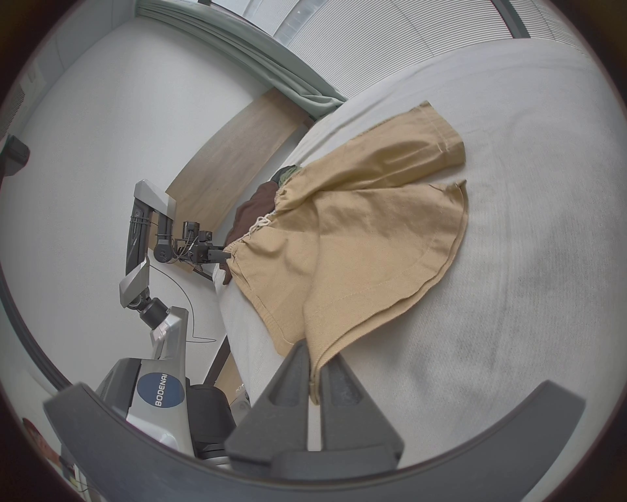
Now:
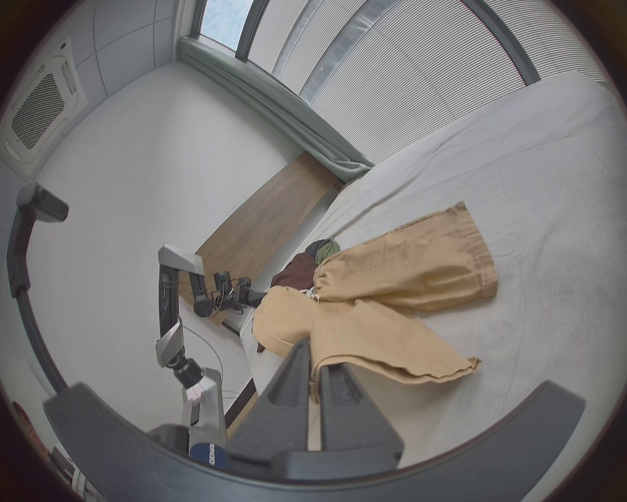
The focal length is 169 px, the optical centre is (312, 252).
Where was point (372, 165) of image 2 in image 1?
[345, 99]
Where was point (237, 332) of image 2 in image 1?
[209, 277]
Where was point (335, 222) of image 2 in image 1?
[302, 152]
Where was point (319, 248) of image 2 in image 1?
[283, 173]
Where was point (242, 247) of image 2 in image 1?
[207, 188]
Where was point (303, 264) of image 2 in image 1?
[267, 192]
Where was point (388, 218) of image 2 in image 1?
[352, 133]
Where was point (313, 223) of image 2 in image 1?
[282, 159]
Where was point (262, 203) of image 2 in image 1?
[226, 141]
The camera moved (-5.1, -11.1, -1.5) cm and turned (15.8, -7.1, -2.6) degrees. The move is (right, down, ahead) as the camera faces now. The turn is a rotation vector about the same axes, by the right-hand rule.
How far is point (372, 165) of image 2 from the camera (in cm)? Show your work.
Same point in image 1: (345, 99)
Lens distortion: too large to triangulate
Depth ≈ 117.7 cm
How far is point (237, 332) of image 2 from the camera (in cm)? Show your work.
Same point in image 1: (209, 277)
Lens distortion: too large to triangulate
Depth ≈ 95.2 cm
